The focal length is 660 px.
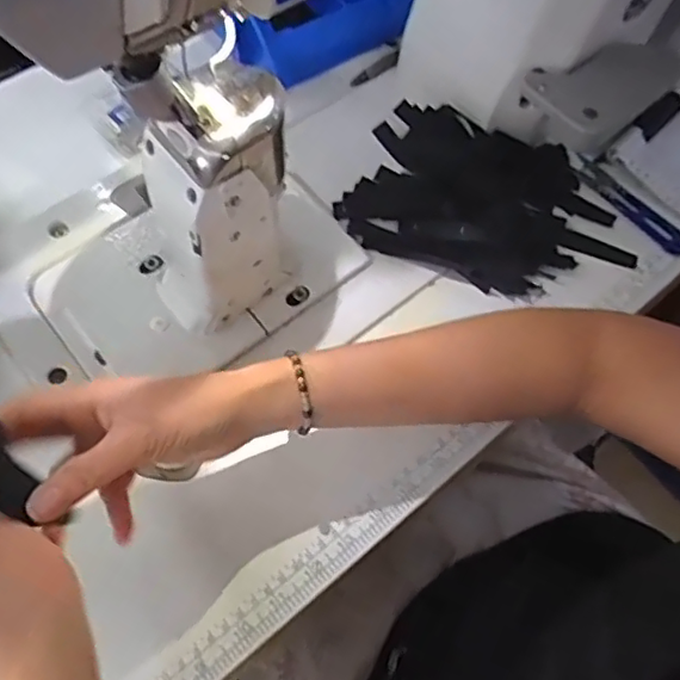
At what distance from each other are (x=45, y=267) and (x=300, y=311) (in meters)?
0.187

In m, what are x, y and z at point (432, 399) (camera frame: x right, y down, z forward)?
(0.053, 0.034, 0.383)

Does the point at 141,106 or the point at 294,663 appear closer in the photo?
the point at 141,106

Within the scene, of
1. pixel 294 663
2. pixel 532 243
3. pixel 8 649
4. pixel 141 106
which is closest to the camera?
pixel 8 649

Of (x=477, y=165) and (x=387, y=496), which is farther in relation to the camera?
(x=477, y=165)

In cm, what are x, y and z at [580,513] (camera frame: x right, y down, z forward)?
(20.8, 15.0, 57.4)

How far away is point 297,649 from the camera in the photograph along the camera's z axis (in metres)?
0.557

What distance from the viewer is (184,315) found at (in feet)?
1.493

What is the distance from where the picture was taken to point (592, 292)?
0.487 metres

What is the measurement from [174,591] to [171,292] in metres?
0.194

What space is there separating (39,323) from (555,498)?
44.0 centimetres

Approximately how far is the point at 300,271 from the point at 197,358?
3.73 inches

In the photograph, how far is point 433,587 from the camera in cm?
55.1

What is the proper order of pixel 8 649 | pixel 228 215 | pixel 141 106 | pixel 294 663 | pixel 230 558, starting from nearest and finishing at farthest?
pixel 8 649 → pixel 141 106 → pixel 228 215 → pixel 230 558 → pixel 294 663

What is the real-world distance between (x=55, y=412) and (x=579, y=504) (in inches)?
17.35

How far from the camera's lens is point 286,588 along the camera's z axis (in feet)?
1.296

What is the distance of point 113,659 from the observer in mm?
386

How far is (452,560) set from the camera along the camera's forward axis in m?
0.573

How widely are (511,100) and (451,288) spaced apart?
146 mm

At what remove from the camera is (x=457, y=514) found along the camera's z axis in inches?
22.74

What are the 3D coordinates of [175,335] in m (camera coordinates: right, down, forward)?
(-0.112, -0.003, 0.454)

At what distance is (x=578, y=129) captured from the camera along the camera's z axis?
0.444m

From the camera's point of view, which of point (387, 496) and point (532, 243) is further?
point (532, 243)
